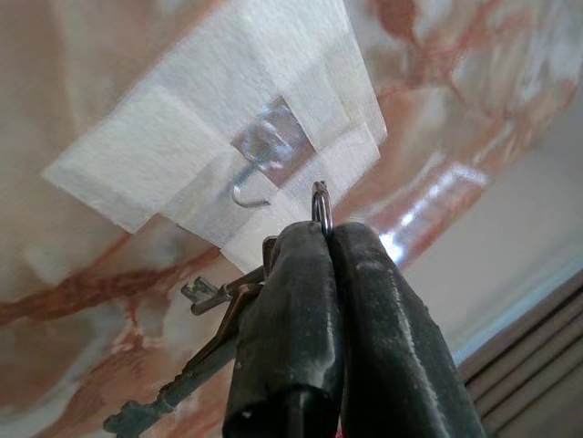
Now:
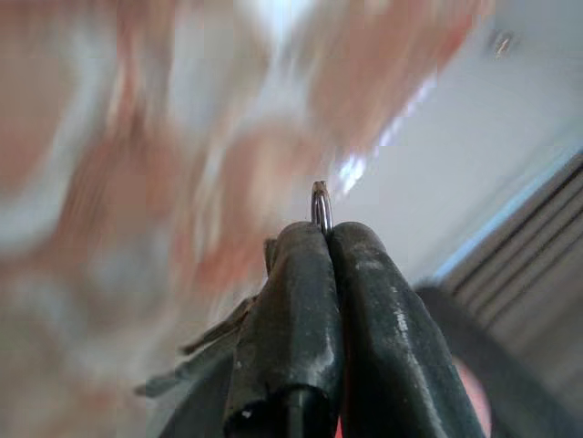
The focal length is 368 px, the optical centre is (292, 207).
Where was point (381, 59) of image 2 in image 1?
hidden
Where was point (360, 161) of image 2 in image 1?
hidden
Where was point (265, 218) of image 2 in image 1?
hidden
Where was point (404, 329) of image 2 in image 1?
on the gripper
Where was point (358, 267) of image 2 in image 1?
on the gripper
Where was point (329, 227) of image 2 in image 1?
on the gripper
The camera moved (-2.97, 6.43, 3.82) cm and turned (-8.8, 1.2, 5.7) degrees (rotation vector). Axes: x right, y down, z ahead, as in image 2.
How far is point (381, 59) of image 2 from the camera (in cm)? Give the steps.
Same point in image 1: hidden, so can't triangulate
Depth ≈ 19.1 cm
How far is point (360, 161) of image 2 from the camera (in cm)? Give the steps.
Same point in image 1: hidden, so can't triangulate
Depth ≈ 25.0 cm
